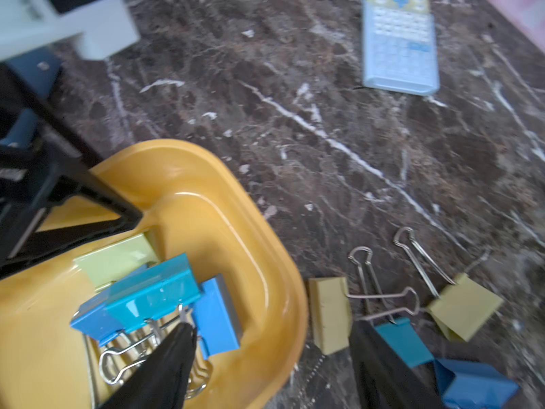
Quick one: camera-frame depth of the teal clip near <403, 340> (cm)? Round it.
19 cm
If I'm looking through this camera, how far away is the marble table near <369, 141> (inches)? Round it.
10 in
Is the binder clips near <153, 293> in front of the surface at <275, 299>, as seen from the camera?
Yes
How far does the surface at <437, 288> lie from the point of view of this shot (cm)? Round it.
22 cm
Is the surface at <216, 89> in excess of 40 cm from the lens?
No
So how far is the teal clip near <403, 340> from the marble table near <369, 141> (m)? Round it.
0.18 m
